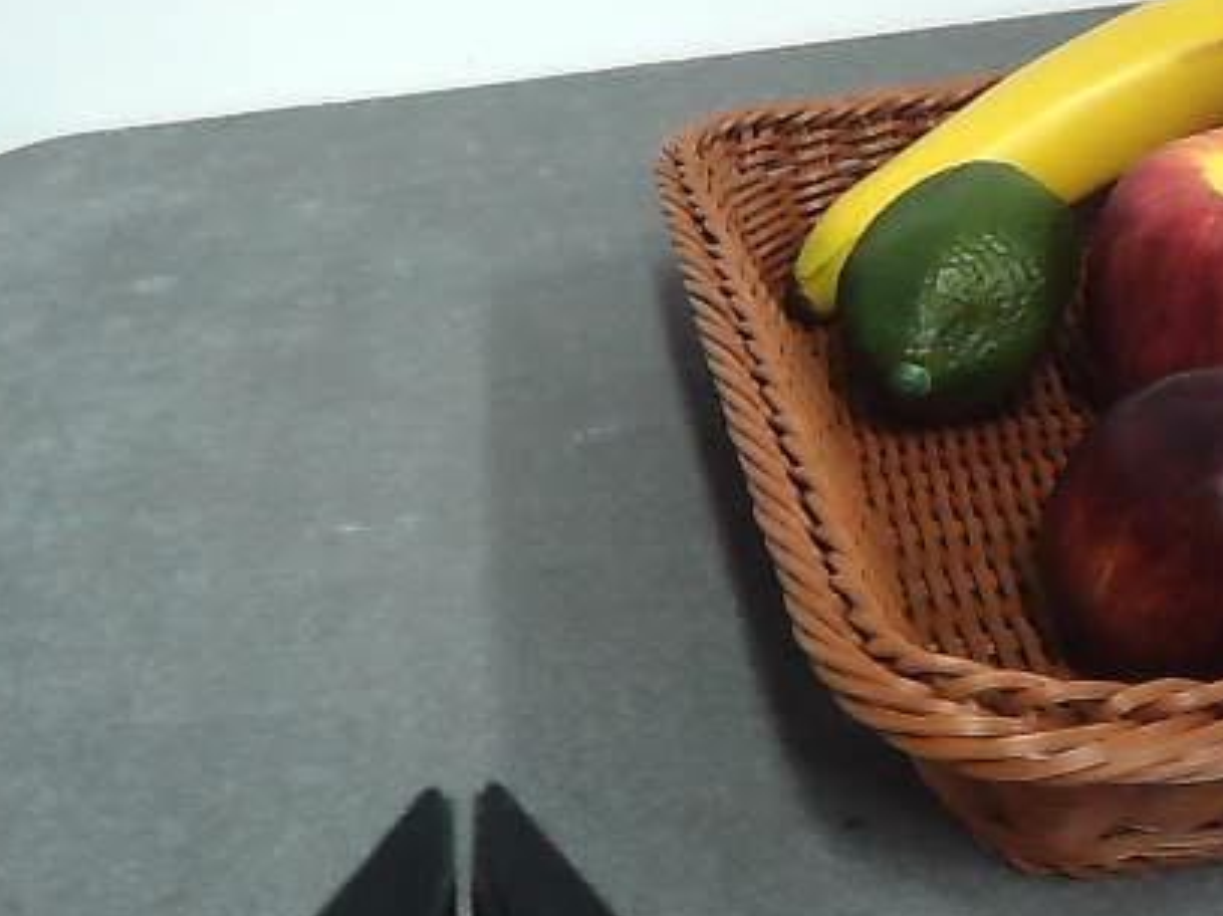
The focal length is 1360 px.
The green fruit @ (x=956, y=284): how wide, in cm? The real width of the green fruit @ (x=956, y=284) is roughly 5.1cm.
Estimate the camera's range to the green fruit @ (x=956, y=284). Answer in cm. The distance from the camera to the green fruit @ (x=956, y=284) is 33.1cm.
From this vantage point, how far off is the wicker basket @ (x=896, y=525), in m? Measured from the camera, the wicker basket @ (x=896, y=525) is 0.328m away.
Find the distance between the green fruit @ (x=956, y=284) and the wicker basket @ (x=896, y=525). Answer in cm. Measured in 3D, the distance from the green fruit @ (x=956, y=284) to the wicker basket @ (x=896, y=525) is 6.0cm.
